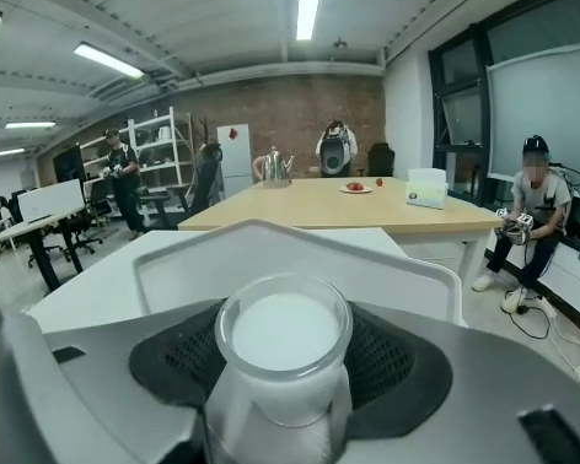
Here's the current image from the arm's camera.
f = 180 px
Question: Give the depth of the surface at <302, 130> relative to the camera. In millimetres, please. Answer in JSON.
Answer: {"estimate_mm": 3156}

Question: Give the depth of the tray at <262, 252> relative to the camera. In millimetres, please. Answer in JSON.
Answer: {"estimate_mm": 301}

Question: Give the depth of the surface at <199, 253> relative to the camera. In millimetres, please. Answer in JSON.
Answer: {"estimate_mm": 303}

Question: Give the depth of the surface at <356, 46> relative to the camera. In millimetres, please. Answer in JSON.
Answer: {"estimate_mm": 2138}

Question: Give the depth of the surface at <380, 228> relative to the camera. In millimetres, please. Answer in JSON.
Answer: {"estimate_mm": 403}

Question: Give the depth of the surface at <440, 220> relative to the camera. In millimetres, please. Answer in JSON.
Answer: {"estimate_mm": 437}

